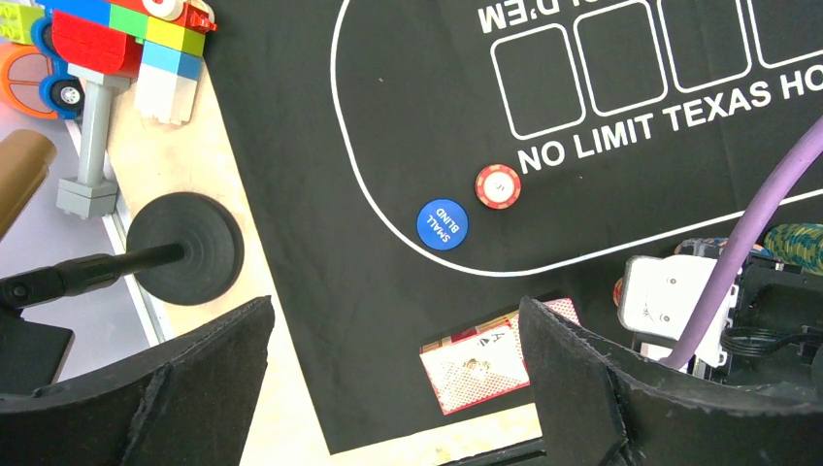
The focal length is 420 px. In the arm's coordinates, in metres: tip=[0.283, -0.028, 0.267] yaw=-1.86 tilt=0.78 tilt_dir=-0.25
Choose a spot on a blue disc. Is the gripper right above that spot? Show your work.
Blue disc: pixel (441, 218)
Going straight down, the gripper lands at: (416, 244)
Error right in the image ≈ 0.023 m
Error up in the image ≈ 0.025 m
Image right, in the arm's axes = (cos(yaw), sin(yaw)) = (cos(-1.86), sin(-1.86)) = (-0.285, -0.958)
Image up, in the arm's axes = (-sin(yaw), cos(yaw)) = (0.958, -0.285)
Move = error right * image right + error up * image up = 0.023 * (-0.285, -0.958) + 0.025 * (0.958, -0.285) = (0.017, -0.029) m
New position = tip + move = (0.283, -0.028) + (0.017, -0.029) = (0.300, -0.057) m
Length of the move = sqrt(0.017^2 + (-0.029)^2) = 0.034 m
Lined up (within 0.02 m)? 0.034 >= 0.02, so no
